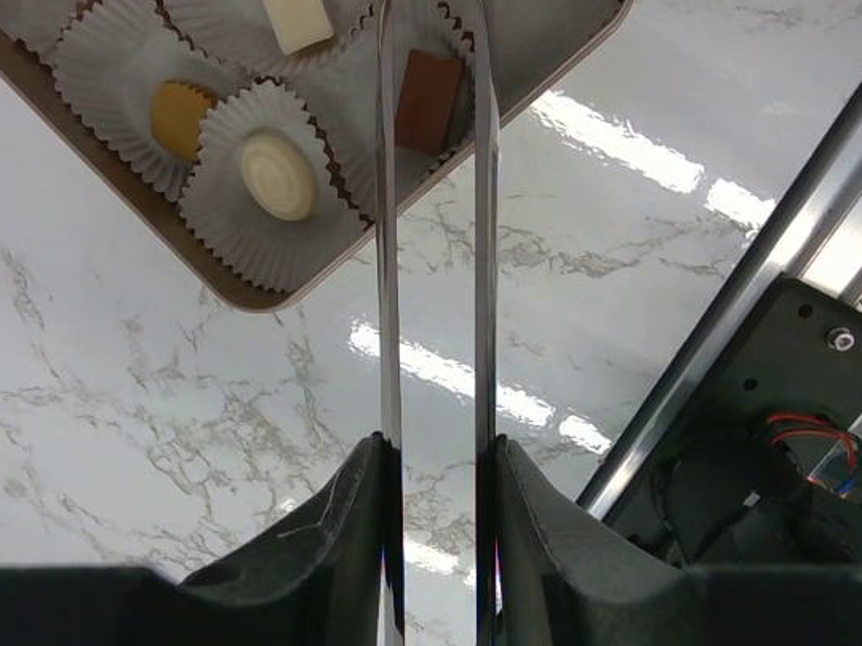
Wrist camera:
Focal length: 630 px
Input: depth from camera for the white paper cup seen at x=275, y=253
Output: The camera is 0.273 meters from the white paper cup seen at x=275, y=253.
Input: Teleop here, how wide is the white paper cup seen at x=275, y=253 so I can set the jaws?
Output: Just about 0.061 meters.
